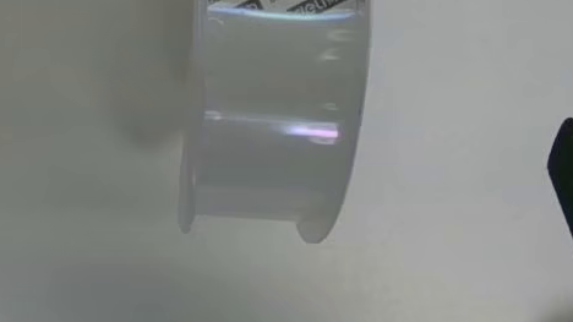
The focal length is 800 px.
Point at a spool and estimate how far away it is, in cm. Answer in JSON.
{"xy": [279, 28], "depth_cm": 15.6}
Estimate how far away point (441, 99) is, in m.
0.261
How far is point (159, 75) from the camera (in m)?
0.260
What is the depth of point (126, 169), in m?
0.263
